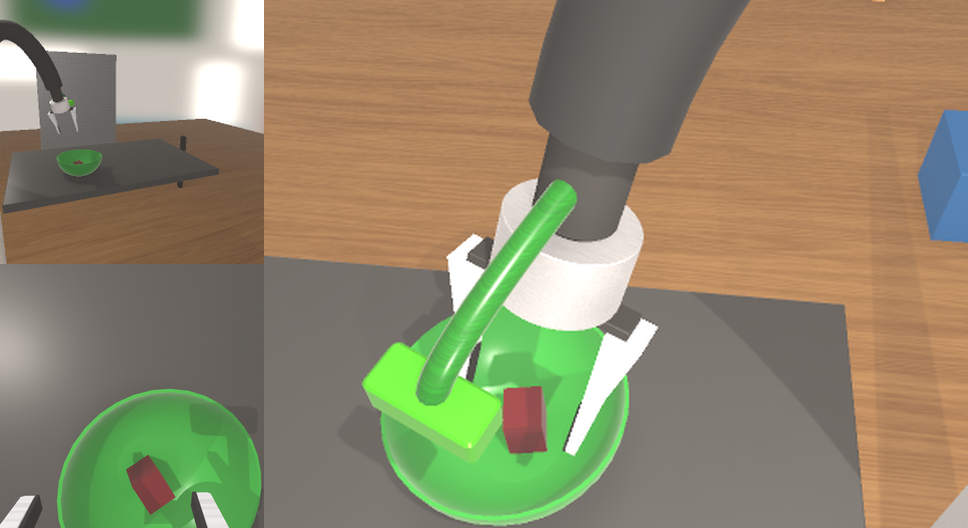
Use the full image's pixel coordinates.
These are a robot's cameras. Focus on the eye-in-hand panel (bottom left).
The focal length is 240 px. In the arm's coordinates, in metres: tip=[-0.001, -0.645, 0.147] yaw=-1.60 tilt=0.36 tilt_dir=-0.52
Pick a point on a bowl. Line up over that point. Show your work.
Bowl: at (180, 452)
Where the gripper would land: (104, 432)
Error right in the image ≈ 0.087 m
Error up in the image ≈ -0.032 m
Image right, in the arm's axes = (cos(yaw), sin(yaw)) = (cos(-1.60), sin(-1.60)) = (-0.029, -1.000)
Image up, in the arm's axes = (-sin(yaw), cos(yaw)) = (1.000, -0.029)
Move = error right × image right + error up × image up = 0.087 × (-0.029, -1.000) + (-0.032) × (1.000, -0.029) = (-0.035, -0.086) m
Target = tip + move = (-0.001, -0.645) + (-0.035, -0.086) = (-0.036, -0.731) m
Distance to move = √((-0.035)² + (-0.086)²) = 0.093 m
Lined up before the move (within 0.02 m)? 0.093 ≥ 0.02, so no
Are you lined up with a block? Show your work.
Block: at (149, 484)
Where the gripper would land: (104, 432)
Error right in the image ≈ 0.040 m
Error up in the image ≈ -0.048 m
Image right, in the arm's axes = (cos(yaw), sin(yaw)) = (cos(-1.60), sin(-1.60)) = (-0.029, -1.000)
Image up, in the arm's axes = (-sin(yaw), cos(yaw)) = (1.000, -0.029)
Move = error right × image right + error up × image up = 0.040 × (-0.029, -1.000) + (-0.048) × (1.000, -0.029) = (-0.049, -0.039) m
Target = tip + move = (-0.001, -0.645) + (-0.049, -0.039) = (-0.050, -0.684) m
Distance to move = √((-0.049)² + (-0.039)²) = 0.063 m
Lined up (within 0.02 m)? 0.063 ≥ 0.02, so no
